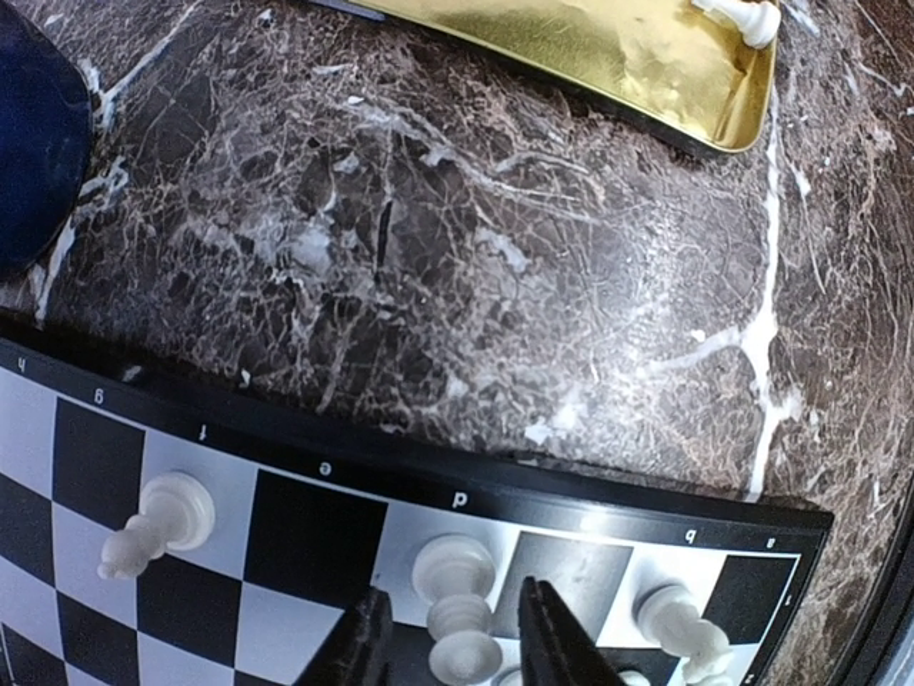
The separation between the fingertips and the white pawn at (176, 520) measures 6 centimeters.
Given the chessboard at (329, 508) and the gold tray at (683, 72), the closer one to the gripper is the chessboard.
For the fingers to line up with the dark blue mug at (46, 106), the hand should shift 11 centimeters to the left.
The along-axis distance from the fingertips to the dark blue mug at (46, 106) works out to 4 centimeters.
To be aimed dead at the dark blue mug at (46, 106), I should move in my camera view up.
